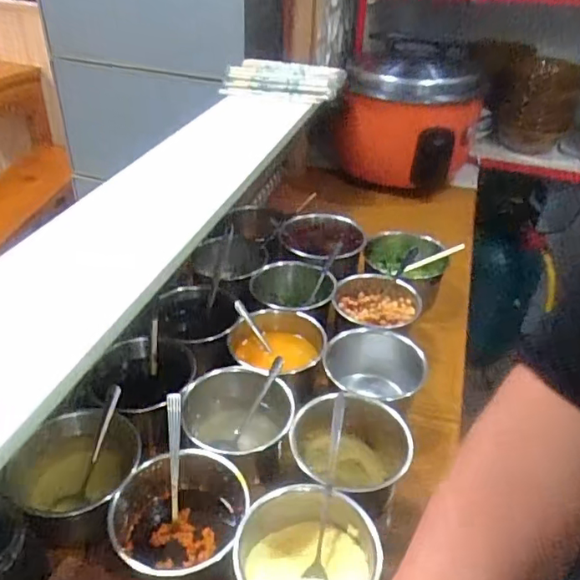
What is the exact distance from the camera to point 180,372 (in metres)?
0.745

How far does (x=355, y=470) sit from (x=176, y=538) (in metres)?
0.206

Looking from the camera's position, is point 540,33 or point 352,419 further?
point 540,33

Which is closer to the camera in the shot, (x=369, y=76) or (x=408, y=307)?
(x=408, y=307)

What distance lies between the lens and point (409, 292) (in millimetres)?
860

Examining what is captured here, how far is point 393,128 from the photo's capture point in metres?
1.271

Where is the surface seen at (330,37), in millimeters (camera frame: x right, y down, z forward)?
(103, -645, 1409)

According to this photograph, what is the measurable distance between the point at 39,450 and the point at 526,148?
1349 mm

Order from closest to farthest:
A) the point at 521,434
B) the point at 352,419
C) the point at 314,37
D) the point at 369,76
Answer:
the point at 521,434, the point at 352,419, the point at 369,76, the point at 314,37

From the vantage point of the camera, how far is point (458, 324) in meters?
0.894

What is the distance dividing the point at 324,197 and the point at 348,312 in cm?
46.9

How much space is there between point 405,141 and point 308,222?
489 mm

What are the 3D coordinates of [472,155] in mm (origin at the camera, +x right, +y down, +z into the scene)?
(469, -347, 1418)

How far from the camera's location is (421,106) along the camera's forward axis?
1.168 meters

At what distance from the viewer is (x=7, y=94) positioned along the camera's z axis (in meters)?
1.956

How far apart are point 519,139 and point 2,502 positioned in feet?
4.558

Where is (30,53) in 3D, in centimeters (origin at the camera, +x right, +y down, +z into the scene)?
(-95.3, -86.7, 202.8)

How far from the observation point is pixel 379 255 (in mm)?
1039

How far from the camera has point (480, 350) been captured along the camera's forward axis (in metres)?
1.724

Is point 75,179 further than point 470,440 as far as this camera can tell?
Yes

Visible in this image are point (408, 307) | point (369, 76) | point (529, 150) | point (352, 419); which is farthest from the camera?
point (529, 150)

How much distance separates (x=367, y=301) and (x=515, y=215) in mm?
904

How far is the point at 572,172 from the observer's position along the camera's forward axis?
147.8cm
